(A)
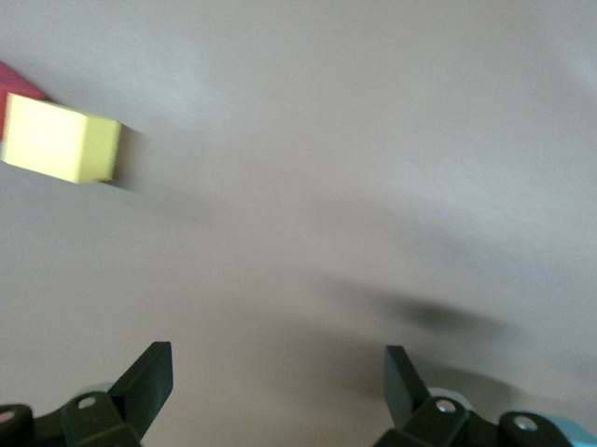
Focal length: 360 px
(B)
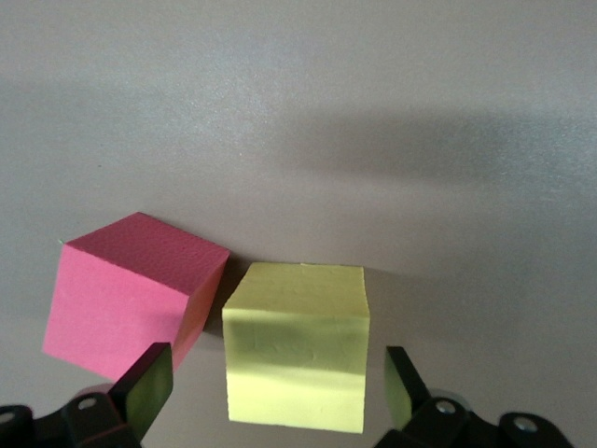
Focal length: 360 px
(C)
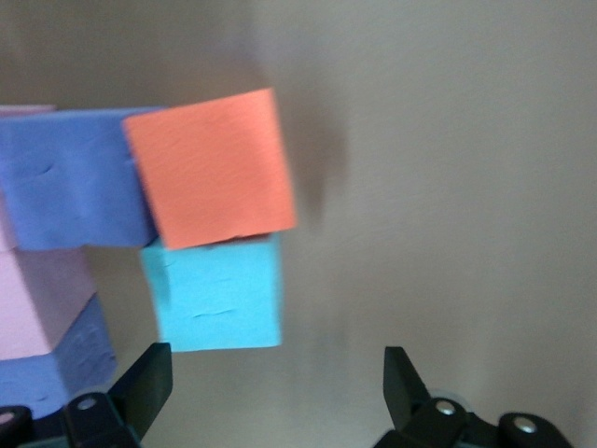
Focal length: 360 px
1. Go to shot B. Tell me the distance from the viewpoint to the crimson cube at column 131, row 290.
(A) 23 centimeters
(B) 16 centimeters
(B)
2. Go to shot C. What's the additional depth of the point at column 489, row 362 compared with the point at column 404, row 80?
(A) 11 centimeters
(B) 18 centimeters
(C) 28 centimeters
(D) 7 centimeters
(D)
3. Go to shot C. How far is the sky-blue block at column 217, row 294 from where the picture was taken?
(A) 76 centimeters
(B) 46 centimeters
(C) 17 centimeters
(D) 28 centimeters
(C)
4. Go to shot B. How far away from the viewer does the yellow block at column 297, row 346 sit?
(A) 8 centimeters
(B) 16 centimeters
(B)
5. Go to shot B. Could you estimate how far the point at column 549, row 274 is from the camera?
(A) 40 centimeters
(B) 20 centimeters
(B)
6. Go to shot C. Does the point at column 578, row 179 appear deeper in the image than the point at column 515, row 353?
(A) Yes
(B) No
(B)
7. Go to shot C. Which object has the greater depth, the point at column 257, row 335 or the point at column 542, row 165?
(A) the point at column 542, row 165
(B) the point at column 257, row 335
(A)
